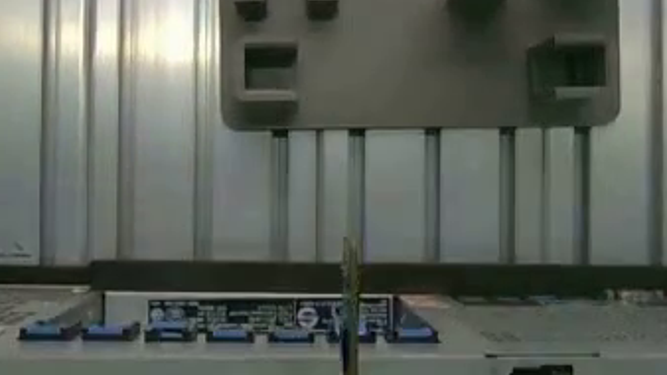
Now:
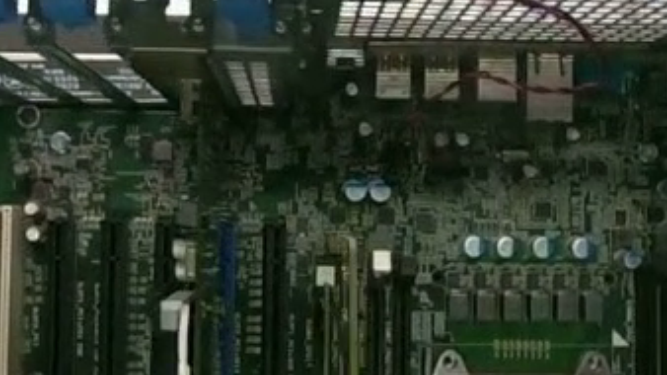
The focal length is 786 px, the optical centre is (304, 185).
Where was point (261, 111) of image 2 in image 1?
hidden
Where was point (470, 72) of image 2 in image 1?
hidden
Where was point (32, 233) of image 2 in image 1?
out of view
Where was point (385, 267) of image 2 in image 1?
out of view
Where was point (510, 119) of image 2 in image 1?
hidden
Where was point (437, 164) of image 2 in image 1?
out of view
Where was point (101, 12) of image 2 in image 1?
hidden
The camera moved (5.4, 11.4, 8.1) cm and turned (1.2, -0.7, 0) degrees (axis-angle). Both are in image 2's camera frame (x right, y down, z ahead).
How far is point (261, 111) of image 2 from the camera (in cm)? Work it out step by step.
Same point in image 1: hidden, so can't triangulate
Estimated depth ≈ 30.4 cm
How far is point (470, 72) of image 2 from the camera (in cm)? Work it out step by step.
Same point in image 1: hidden, so can't triangulate
Estimated depth ≈ 28.4 cm
